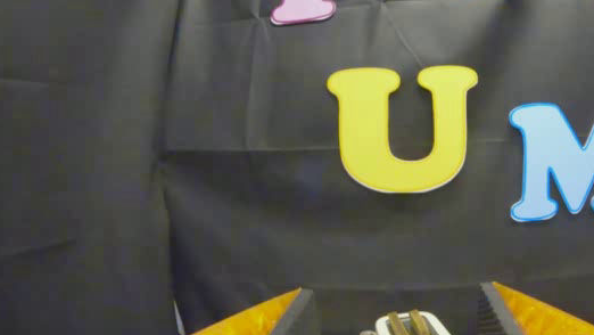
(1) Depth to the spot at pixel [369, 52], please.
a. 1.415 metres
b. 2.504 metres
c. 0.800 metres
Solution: c. 0.800 metres
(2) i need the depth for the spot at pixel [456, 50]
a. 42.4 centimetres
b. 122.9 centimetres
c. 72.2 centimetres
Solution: c. 72.2 centimetres
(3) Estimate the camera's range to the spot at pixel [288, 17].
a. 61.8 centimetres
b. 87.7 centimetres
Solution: b. 87.7 centimetres
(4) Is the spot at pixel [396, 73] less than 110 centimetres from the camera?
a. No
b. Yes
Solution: b. Yes
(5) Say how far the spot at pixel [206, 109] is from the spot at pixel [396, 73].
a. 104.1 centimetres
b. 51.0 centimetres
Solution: b. 51.0 centimetres
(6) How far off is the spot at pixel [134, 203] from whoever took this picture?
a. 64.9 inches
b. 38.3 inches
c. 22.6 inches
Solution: b. 38.3 inches
